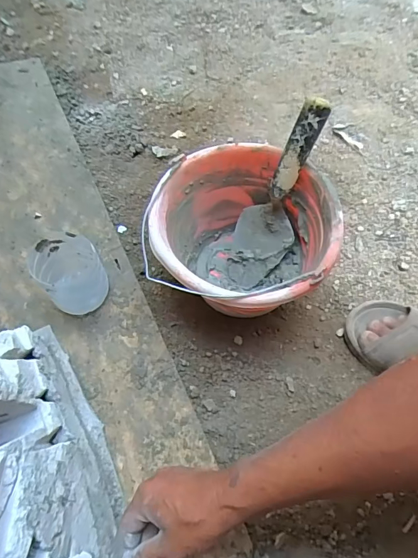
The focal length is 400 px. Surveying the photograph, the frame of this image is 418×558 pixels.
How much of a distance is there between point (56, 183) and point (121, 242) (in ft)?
0.574

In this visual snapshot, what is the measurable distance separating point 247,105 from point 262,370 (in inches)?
21.19

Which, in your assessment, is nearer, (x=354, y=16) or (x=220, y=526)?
(x=220, y=526)

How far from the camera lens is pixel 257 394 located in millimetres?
542

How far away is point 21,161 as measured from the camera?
0.735 metres

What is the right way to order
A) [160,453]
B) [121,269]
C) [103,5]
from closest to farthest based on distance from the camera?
[160,453], [121,269], [103,5]

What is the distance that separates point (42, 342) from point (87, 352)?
62 millimetres

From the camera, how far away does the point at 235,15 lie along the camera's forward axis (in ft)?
3.204

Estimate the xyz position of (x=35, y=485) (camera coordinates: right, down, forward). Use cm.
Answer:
(-17.1, 20.3, 39.1)

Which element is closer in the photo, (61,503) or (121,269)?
(61,503)

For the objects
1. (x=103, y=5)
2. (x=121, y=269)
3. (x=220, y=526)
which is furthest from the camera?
(x=103, y=5)

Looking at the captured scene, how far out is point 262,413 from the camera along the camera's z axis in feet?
1.744

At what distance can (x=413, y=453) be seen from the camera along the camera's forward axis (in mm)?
285

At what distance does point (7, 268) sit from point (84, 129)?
13.77 inches

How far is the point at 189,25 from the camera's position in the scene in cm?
96.7

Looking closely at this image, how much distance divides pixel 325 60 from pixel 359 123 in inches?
7.77

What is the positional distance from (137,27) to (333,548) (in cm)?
111.9

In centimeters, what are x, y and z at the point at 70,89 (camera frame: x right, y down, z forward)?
(-31.0, -42.4, 89.2)

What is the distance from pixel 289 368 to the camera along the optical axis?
55.9 centimetres

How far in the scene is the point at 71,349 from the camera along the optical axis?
57.4cm

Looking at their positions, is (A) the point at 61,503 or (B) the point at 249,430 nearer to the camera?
(A) the point at 61,503

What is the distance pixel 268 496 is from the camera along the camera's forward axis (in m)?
0.334

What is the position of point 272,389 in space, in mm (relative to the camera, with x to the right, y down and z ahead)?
(86, 151, 543)
